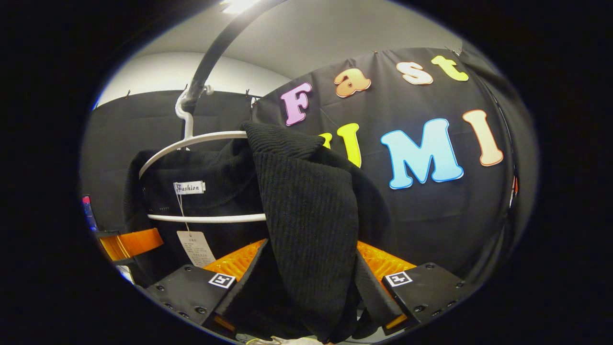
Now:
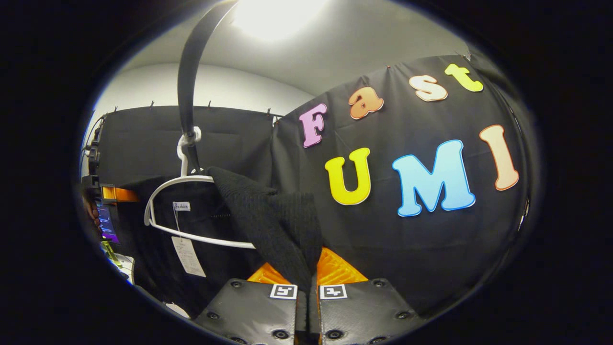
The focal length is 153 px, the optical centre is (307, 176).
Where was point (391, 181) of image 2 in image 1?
[381, 155]
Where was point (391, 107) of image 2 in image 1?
[378, 87]
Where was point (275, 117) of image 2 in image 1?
[253, 98]
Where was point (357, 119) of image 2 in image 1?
[343, 97]
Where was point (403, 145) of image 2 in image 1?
[391, 122]
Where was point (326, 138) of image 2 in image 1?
[311, 115]
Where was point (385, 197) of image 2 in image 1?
[376, 170]
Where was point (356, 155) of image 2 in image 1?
[344, 130]
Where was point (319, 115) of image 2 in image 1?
[303, 93]
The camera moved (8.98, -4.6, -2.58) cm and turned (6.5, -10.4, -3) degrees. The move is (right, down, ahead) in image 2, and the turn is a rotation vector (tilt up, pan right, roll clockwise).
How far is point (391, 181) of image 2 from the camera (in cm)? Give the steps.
In image 1: (381, 155)
Lens distortion: too large to triangulate
Depth by eye ≈ 63.1 cm
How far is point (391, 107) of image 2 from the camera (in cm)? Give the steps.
In image 1: (378, 87)
Lens distortion: too large to triangulate
Depth by eye ≈ 63.7 cm
